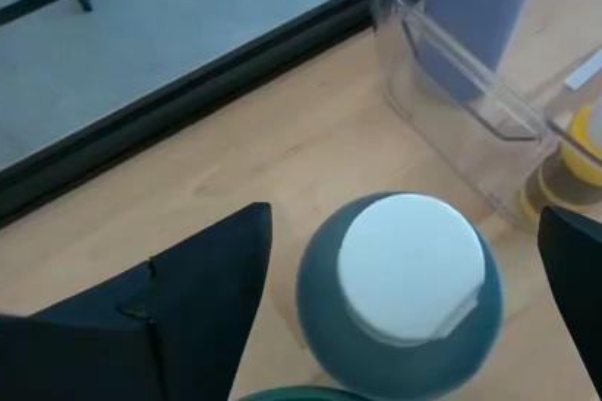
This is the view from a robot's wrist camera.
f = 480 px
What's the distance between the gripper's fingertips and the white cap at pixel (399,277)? Estimated at 0.9 in.
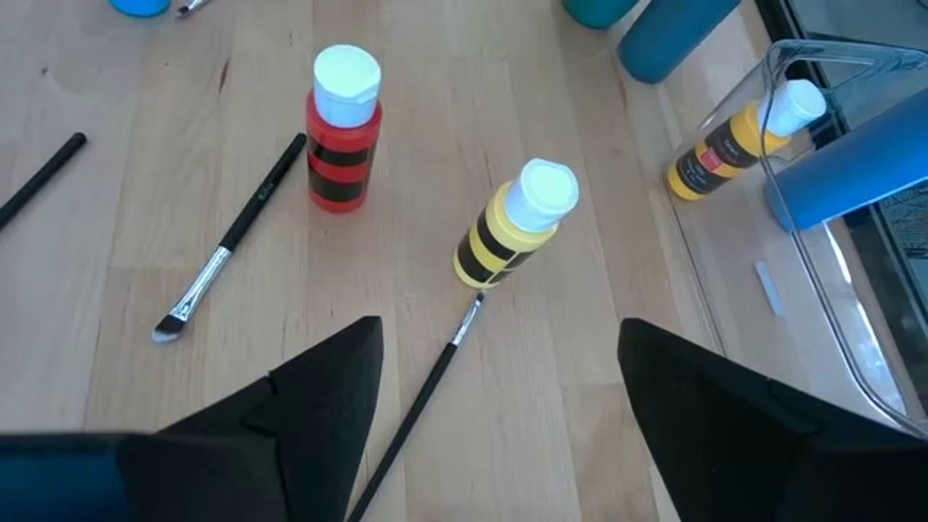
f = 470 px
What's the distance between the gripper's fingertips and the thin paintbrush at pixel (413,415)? Estimated at 5.9 in.
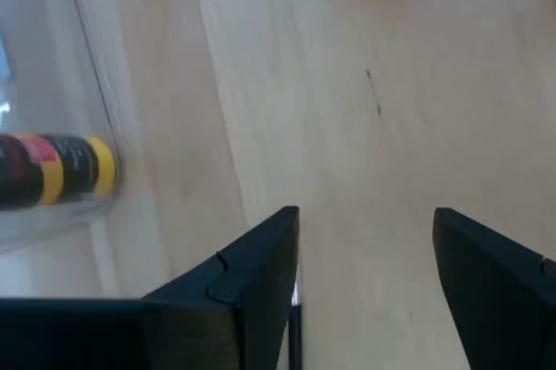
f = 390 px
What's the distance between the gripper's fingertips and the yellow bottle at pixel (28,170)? Estimated at 5.7 in.
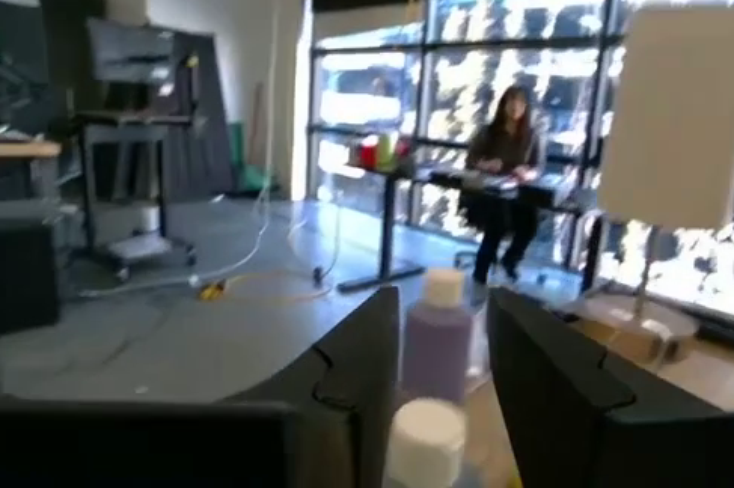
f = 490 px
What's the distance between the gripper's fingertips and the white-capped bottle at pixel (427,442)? Estimated at 3.5 in.
